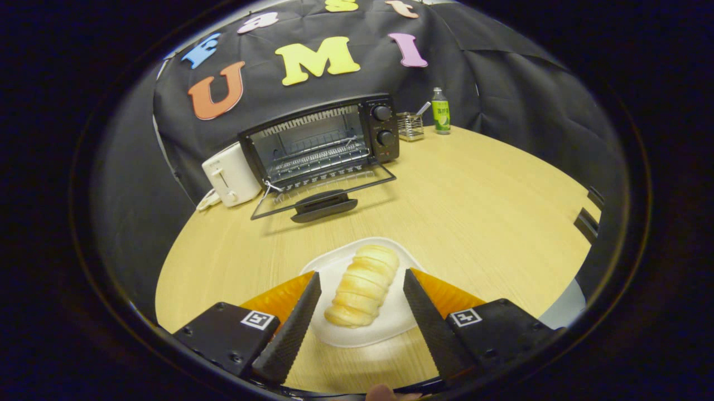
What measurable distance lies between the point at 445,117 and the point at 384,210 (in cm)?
51.1

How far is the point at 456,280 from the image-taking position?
157mm

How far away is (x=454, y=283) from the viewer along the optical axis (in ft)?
0.51

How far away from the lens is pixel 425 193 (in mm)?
303

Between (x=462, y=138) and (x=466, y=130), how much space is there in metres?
0.14

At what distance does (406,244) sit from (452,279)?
0.261ft

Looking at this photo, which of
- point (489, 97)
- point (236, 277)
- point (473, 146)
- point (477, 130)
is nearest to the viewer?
point (236, 277)

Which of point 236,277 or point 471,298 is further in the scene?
point 236,277

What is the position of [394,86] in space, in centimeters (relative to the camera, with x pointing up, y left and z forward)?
(63.7, -15.4, 66.7)

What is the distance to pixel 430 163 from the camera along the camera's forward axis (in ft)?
1.31

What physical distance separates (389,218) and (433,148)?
34.9cm

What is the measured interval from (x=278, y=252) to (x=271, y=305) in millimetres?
182

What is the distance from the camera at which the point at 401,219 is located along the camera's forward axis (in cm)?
25.9

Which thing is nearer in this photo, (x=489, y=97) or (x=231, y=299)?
(x=231, y=299)

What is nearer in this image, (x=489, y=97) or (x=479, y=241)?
(x=479, y=241)

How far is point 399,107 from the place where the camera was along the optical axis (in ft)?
2.42

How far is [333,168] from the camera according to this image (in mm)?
404

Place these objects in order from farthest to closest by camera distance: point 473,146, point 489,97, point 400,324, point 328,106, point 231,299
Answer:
point 489,97 > point 473,146 > point 328,106 > point 231,299 > point 400,324

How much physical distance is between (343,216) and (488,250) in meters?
0.23

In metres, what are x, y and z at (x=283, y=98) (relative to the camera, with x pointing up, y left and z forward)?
(0.510, 0.337, 0.580)

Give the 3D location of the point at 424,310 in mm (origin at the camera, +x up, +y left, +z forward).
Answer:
(-77, -38, 86)

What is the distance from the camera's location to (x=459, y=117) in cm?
80.4

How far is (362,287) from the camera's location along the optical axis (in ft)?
0.47
